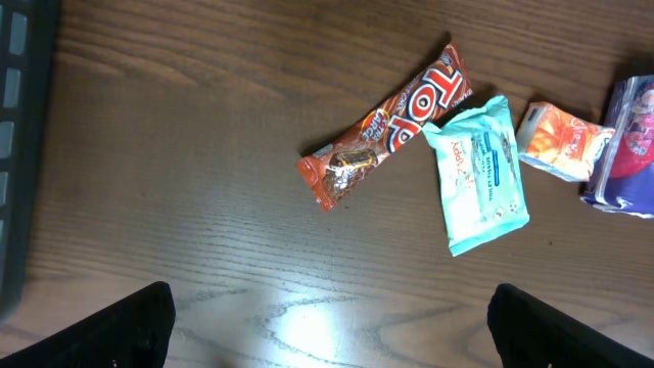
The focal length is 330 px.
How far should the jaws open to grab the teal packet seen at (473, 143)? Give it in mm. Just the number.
69
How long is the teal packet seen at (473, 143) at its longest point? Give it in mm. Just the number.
121
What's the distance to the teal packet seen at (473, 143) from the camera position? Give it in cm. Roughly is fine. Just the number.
28
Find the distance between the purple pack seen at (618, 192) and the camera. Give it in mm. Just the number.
281
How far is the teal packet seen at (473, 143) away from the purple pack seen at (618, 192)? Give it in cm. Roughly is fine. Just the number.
13
